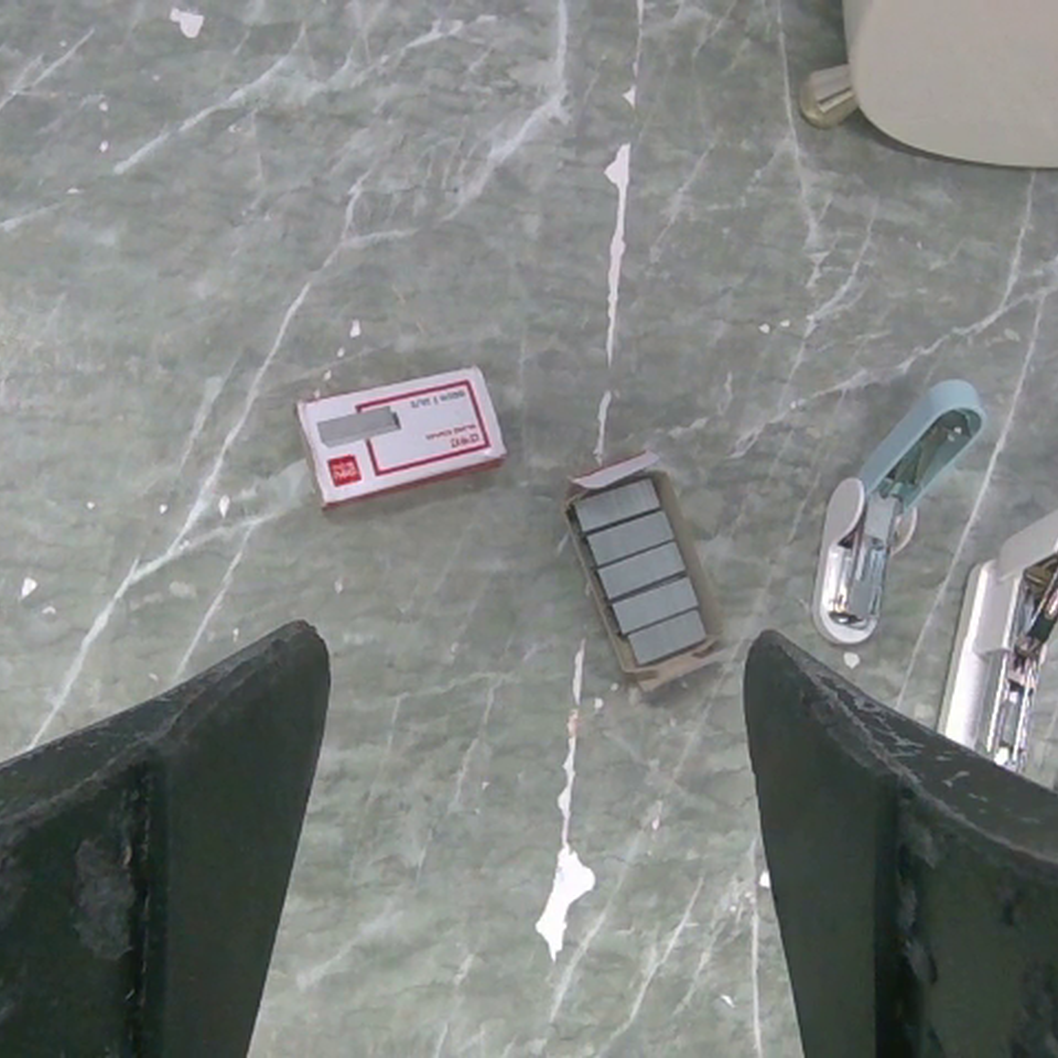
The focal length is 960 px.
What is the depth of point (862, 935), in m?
0.090
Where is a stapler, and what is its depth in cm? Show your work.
Location: (873, 497)
Opposite edges: (817, 628), (950, 379)
Span in the image = sqrt((950 - 817)^2 + (628 - 379)^2) = 282 px
Actual span ≈ 11.0 cm
Depth = focal length * actual span / span in the image = 960 * 11.0 / 282 = 37.4 cm
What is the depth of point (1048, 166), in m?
0.479
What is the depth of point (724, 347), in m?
0.406
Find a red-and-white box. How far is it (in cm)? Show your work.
Location: (400, 435)
Opposite edges: (310, 454), (492, 411)
Span in the image = sqrt((492 - 310)^2 + (454 - 411)^2) = 187 px
Actual span ≈ 6.7 cm
Depth = focal length * actual span / span in the image = 960 * 6.7 / 187 = 34.4 cm
